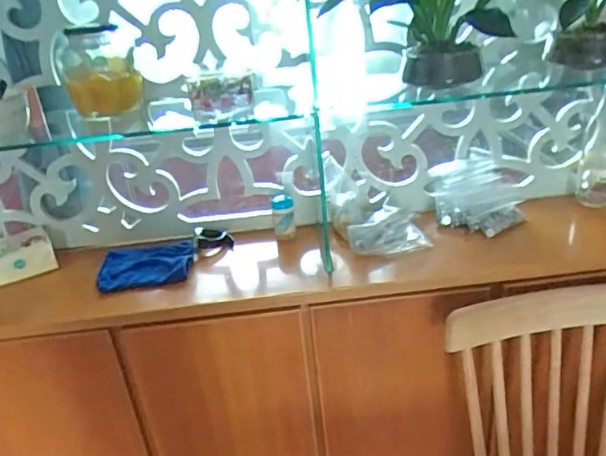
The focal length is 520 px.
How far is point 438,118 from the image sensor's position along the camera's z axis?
0.997m

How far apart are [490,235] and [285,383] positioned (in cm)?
47.2

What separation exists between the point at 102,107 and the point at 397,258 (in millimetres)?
632

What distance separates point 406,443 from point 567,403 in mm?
303

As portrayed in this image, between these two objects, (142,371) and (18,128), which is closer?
(18,128)

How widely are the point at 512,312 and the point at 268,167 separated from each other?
605 mm

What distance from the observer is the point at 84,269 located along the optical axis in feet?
3.434

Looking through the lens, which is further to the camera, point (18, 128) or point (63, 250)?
point (63, 250)

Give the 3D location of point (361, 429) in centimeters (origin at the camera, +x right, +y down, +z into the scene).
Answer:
(11.5, 39.1, 101.1)

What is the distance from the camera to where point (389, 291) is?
2.883 feet

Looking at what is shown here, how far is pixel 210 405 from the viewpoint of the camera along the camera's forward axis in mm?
984

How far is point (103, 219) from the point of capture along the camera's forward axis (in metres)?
1.123

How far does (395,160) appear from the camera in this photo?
105.3cm

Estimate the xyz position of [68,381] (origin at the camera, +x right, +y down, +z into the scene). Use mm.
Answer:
(-427, 279, 946)

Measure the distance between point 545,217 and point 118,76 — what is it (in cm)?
87.7

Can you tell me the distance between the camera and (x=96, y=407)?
3.196 feet

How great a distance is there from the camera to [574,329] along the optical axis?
860 mm

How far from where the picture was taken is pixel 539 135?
104.6 cm

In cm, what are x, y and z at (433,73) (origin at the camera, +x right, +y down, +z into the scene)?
(20.3, -24.0, 80.9)

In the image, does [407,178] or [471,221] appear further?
[407,178]

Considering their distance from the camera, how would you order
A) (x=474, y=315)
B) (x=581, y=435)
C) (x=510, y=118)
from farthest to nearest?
(x=510, y=118)
(x=581, y=435)
(x=474, y=315)

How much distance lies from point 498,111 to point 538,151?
0.138m

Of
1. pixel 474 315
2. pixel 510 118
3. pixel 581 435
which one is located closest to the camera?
pixel 474 315
